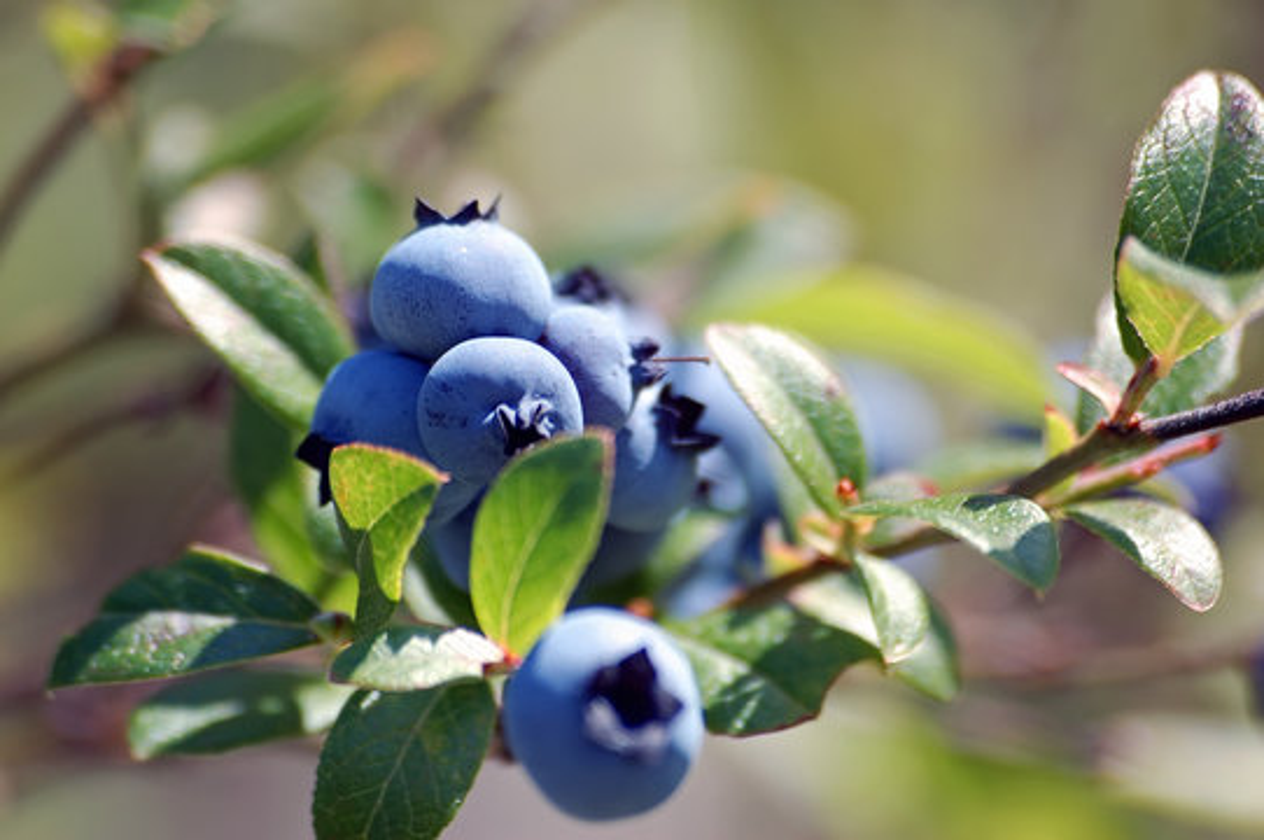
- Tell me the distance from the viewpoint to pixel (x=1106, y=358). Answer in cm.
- About 12.7 centimeters
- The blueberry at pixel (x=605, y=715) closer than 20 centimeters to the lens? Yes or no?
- Yes
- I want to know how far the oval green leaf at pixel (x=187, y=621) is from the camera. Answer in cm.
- About 11.8 centimeters
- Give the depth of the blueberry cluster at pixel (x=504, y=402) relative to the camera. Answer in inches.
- About 4.3 inches
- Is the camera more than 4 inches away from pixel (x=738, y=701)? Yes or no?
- Yes
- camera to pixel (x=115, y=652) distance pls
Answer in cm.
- About 11.6 centimeters
